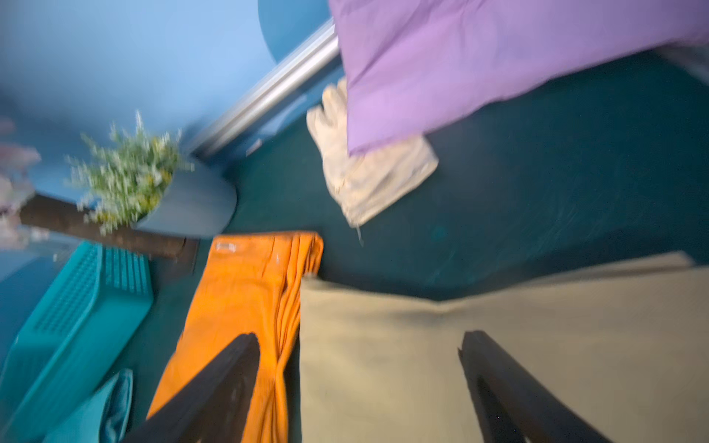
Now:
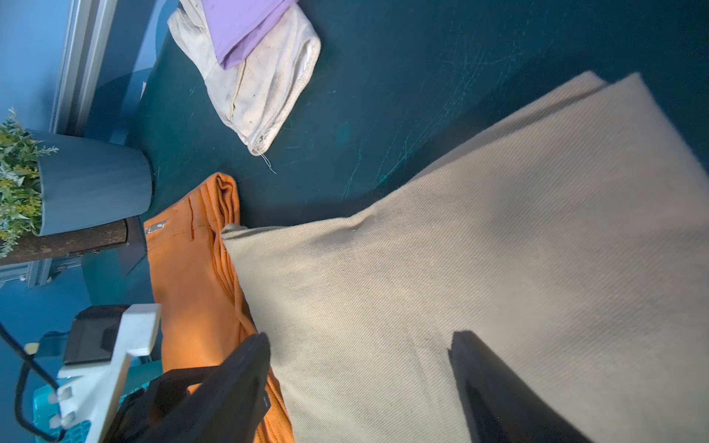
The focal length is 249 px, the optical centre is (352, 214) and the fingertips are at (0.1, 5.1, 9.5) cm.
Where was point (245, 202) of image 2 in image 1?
[326, 259]
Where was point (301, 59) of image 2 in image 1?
[418, 170]
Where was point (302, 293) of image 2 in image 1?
[376, 363]
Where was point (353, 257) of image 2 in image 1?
[440, 340]
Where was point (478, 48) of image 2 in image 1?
[572, 208]
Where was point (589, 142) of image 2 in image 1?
[682, 306]
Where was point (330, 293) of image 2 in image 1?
[410, 370]
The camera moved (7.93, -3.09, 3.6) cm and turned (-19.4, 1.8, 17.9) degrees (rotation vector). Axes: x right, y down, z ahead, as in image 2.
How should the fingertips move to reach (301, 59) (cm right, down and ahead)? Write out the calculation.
In image 1: (418, 170)
Lens distortion: small
Corrected for the turn = (418, 170) rotated by (19.4, -1.8, -17.9) degrees = (385, 55)
Shift in x = 385 - 301 = 84 px
Pixels from centre = 385 - 352 = 33 px
Depth = (focal length * move right - pixels from centre * move ahead) / shift = (249 * 7.93 - 33 * 3.6) / 84 = (1974.57 - 118.8) / 84 = 1855.77 / 84 = 22.1 cm
Right of the camera ≈ -4.6 cm
Down from the camera ≈ -12.9 cm
Offset = (right, down, depth) - fingertips = (-4.6, -12.9, 22.1) - (0.1, 5.1, 9.5) = (-4.7, -18.0, 12.6) cm
Between the fingers? no
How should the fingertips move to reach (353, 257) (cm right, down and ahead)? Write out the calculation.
In image 1: (440, 340)
Lens distortion: small
Corrected for the turn = (440, 340) rotated by (19.4, -1.8, -17.9) degrees = (443, 219)
Shift in x = 443 - 353 = 90 px
Pixels from centre = 443 - 352 = 91 px
Depth = (focal length * move right - pixels from centre * move ahead) / shift = (249 * 7.93 - 91 * 3.6) / 90 = (1974.57 - 327.6) / 90 = 1646.97 / 90 = 18.3 cm
Right of the camera ≈ 0.0 cm
Down from the camera ≈ 3.0 cm
Offset = (right, down, depth) - fingertips = (0.0, 3.0, 18.3) - (0.1, 5.1, 9.5) = (-0.1, -2.1, 8.8) cm
Between the fingers? no
